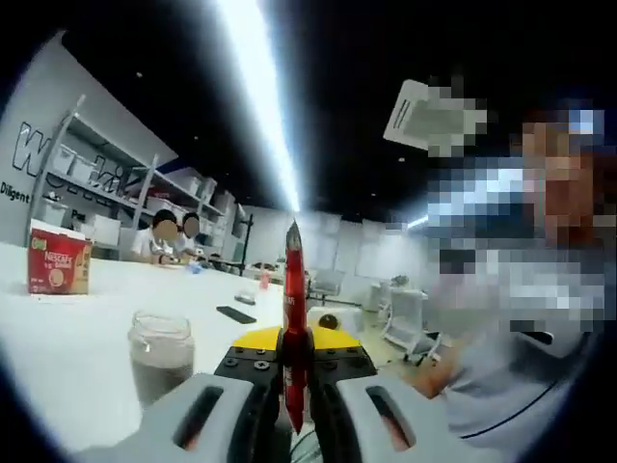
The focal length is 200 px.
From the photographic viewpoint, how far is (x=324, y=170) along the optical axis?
3.422 meters

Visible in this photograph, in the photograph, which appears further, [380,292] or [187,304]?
[380,292]

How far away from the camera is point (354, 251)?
5.052 metres

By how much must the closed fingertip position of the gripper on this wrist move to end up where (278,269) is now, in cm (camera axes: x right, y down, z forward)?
(-42.6, 60.2, 355.4)

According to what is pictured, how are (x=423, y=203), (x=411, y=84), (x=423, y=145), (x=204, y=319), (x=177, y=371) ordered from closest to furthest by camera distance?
(x=177, y=371) → (x=204, y=319) → (x=411, y=84) → (x=423, y=145) → (x=423, y=203)

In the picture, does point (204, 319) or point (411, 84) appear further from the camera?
point (411, 84)

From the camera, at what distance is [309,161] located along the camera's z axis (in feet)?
10.558

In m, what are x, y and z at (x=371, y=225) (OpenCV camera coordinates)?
(1.848, -0.229, 5.154)

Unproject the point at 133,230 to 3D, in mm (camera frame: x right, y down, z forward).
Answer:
(-1634, -38, 1480)

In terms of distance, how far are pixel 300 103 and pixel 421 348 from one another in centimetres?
282.7

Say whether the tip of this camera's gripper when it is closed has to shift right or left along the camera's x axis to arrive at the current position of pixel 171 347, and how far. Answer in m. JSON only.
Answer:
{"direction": "left", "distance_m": 0.115}

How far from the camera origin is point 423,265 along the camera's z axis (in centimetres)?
464.2

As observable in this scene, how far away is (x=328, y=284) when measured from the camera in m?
4.279

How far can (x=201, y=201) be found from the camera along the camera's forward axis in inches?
137.59

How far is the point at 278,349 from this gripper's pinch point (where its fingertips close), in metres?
0.045

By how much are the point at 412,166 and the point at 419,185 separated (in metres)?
0.654

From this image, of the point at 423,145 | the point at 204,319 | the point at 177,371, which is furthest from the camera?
the point at 423,145

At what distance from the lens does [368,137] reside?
7.657 feet

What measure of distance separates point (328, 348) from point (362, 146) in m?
2.908

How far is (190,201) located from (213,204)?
1.137 meters

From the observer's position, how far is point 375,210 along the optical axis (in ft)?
15.716

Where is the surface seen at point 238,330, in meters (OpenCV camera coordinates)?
(-0.200, 0.307, 0.576)

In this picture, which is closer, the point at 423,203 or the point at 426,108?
the point at 426,108

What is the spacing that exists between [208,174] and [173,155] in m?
1.066

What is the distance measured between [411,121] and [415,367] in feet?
8.411

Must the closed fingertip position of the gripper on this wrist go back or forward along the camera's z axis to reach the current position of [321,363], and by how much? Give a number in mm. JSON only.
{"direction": "back", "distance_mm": 54}

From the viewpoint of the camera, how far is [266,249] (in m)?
5.310
